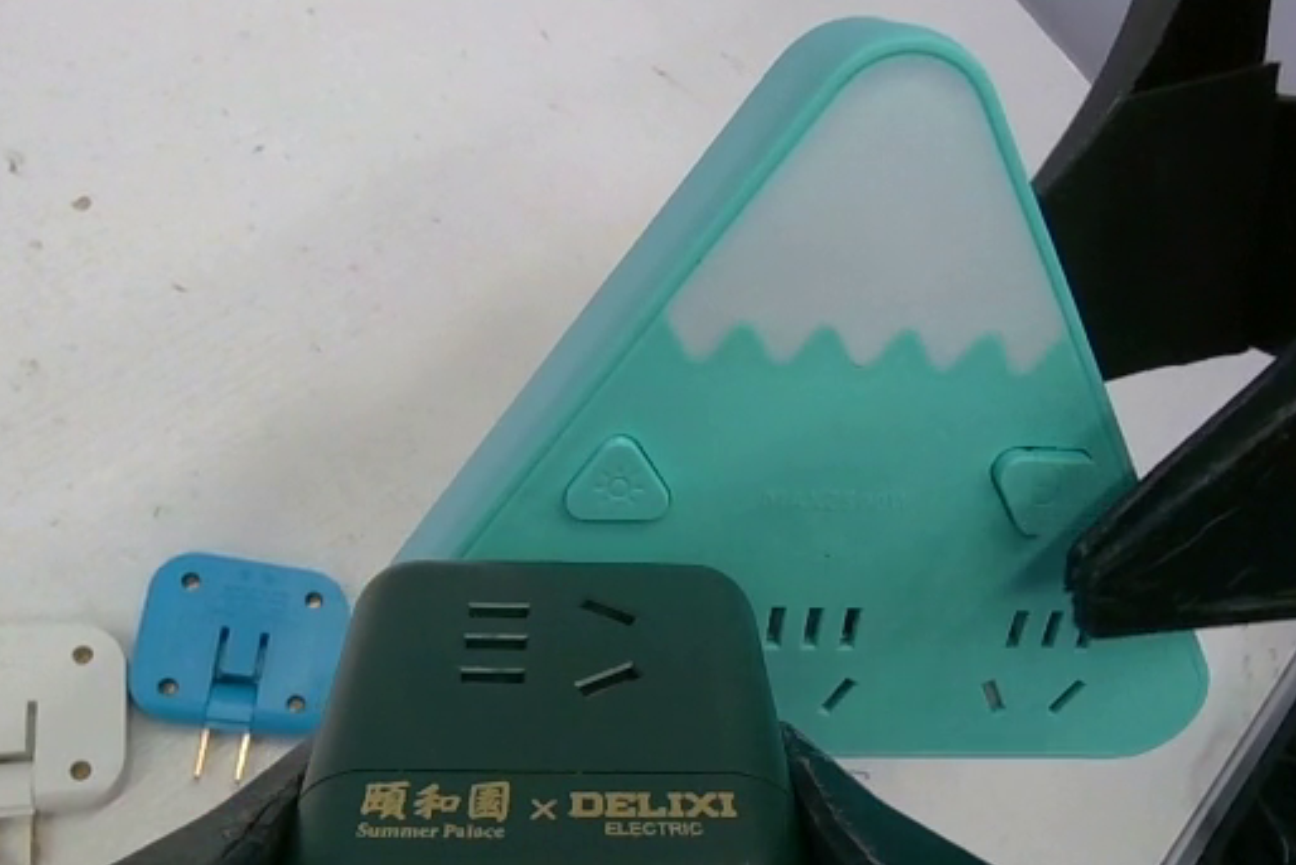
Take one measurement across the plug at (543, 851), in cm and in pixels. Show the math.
Actual span ~ 5.2 cm
Endpoints: (291, 851), (798, 851)
Span in the image = 798 - 291 = 507 px
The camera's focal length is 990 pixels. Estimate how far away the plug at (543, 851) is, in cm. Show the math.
Depth = focal length * actual span / span in the image = 990 * 5.2 / 507 = 10.2 cm
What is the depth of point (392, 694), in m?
0.11
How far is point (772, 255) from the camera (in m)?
0.13
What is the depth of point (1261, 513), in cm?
12.5
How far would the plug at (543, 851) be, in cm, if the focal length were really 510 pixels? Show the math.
Depth = focal length * actual span / span in the image = 510 * 5.2 / 507 = 5.2 cm
